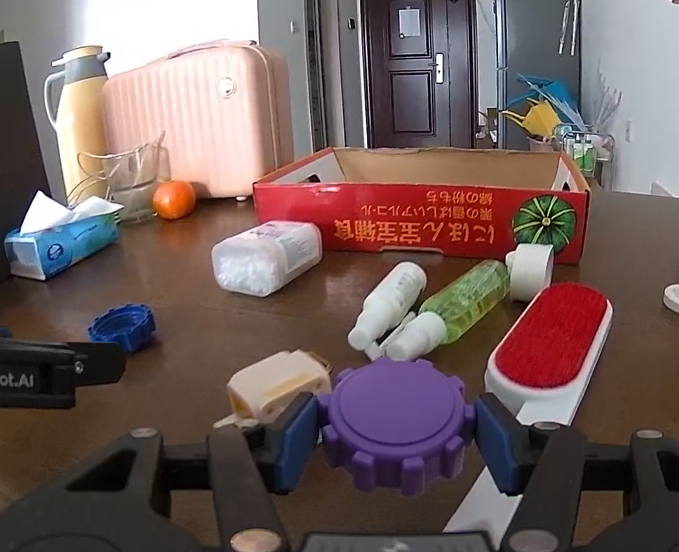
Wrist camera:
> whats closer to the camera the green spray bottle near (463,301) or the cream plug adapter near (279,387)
Should be the cream plug adapter.
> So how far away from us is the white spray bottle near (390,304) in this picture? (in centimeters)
Around 31.2 cm.
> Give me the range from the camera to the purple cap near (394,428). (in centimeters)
The purple cap near (394,428) sits about 12.6 cm away.
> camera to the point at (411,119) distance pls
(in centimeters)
I'd say 465.7 cm.
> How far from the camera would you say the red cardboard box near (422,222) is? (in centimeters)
Roughly 42.6 cm from the viewpoint.
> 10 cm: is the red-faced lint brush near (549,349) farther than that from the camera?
Yep
